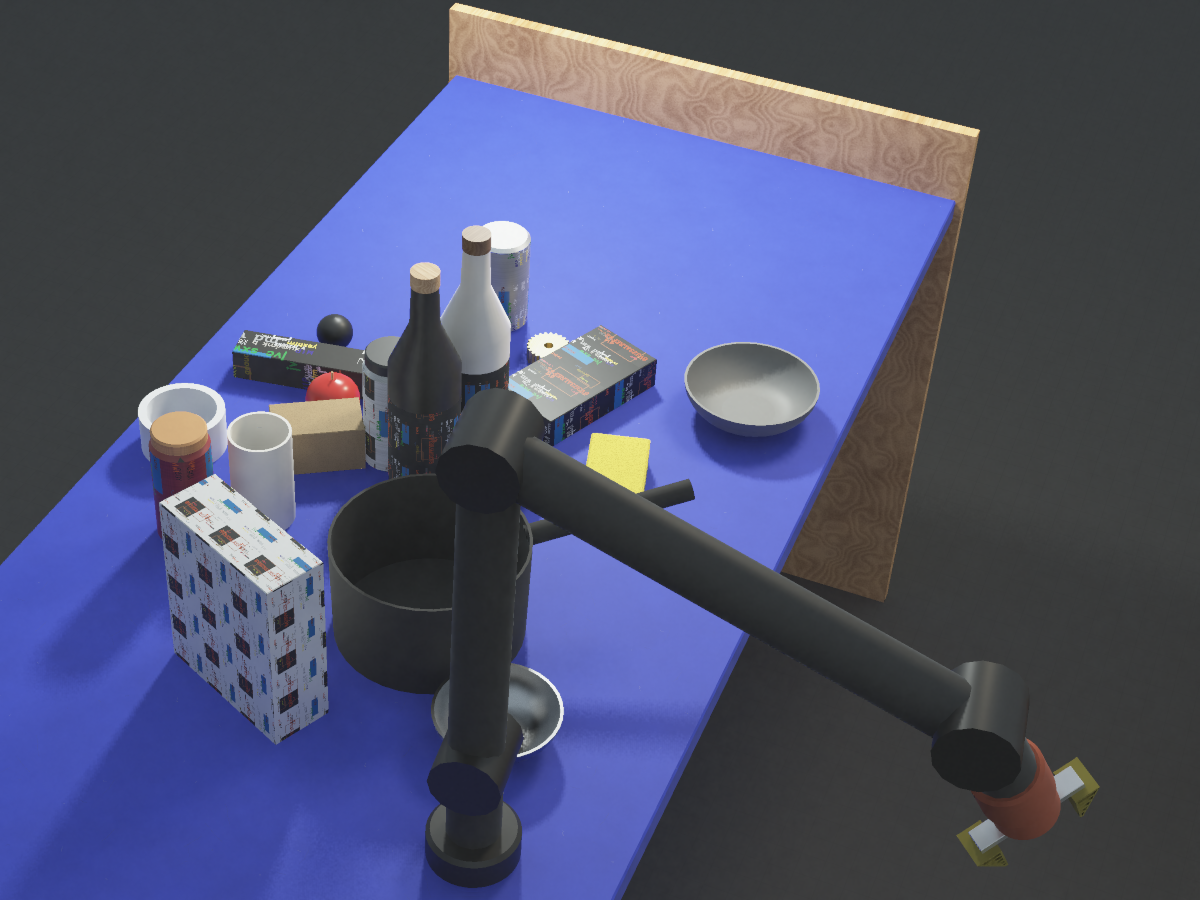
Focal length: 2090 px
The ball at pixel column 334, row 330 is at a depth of 2.42 m.
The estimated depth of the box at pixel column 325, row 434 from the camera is 2.25 m.
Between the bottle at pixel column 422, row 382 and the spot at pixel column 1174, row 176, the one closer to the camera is the bottle at pixel column 422, row 382.
